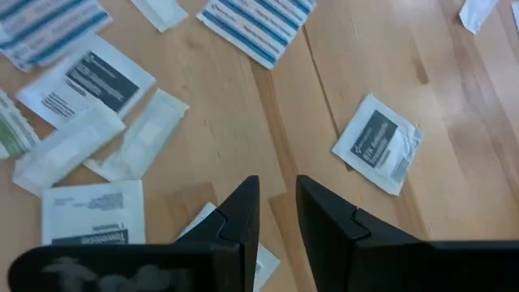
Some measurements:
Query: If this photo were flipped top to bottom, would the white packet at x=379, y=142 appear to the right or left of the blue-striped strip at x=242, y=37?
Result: Right
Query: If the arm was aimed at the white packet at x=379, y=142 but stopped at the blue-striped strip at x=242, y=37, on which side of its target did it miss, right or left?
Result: Left
